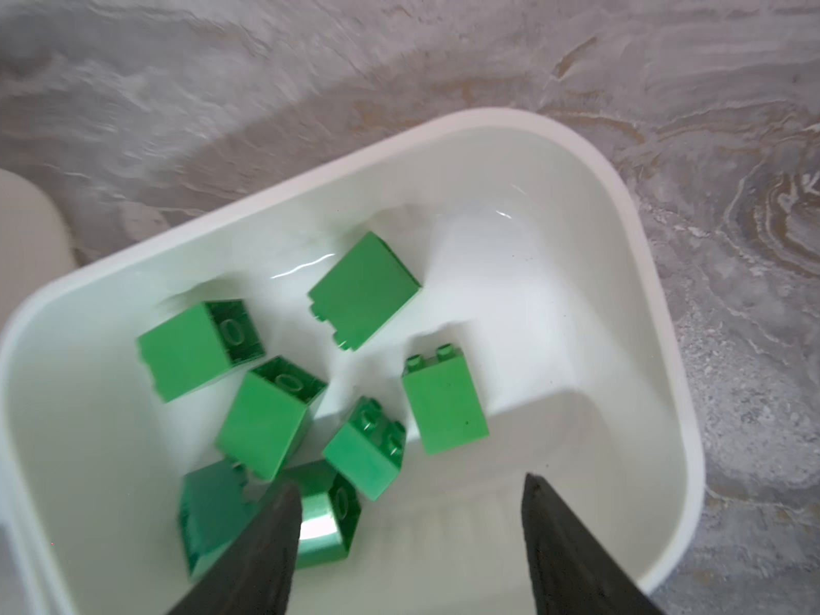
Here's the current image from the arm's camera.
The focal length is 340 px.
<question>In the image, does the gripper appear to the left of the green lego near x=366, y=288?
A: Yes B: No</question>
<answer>B</answer>
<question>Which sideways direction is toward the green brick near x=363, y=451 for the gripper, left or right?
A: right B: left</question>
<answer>B</answer>
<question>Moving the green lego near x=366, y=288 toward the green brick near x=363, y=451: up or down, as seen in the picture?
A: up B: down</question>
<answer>B</answer>
